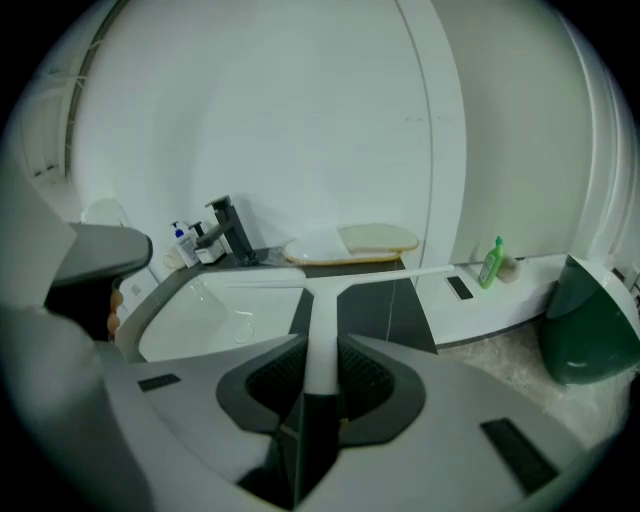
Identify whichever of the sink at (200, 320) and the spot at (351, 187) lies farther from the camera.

sink at (200, 320)

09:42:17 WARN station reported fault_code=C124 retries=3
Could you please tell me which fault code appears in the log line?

C124

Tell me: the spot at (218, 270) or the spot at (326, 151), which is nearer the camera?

spot at (326, 151)

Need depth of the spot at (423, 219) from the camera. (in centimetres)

33.3

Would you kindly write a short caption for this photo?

A gripper holds a white tool over a dark counter beside a white sink.

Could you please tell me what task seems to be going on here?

Wiping a bathroom counter

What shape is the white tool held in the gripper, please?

It is shaped like a letter T.

